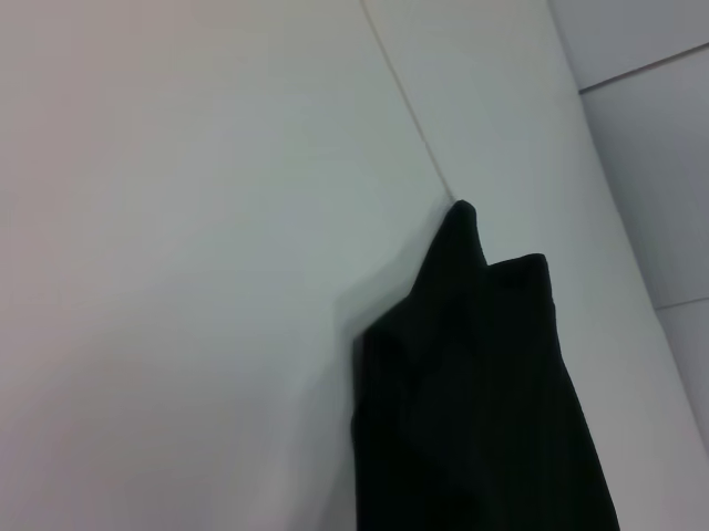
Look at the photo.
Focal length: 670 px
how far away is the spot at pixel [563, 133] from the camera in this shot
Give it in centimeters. 70.2 cm
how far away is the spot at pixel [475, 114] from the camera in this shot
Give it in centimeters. 43.4 cm
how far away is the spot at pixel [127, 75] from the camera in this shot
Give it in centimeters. 16.8 cm
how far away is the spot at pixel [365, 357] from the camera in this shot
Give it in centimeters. 23.0 cm
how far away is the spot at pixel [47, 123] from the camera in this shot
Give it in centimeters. 14.3 cm
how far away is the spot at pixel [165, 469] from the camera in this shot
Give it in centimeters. 14.7 cm
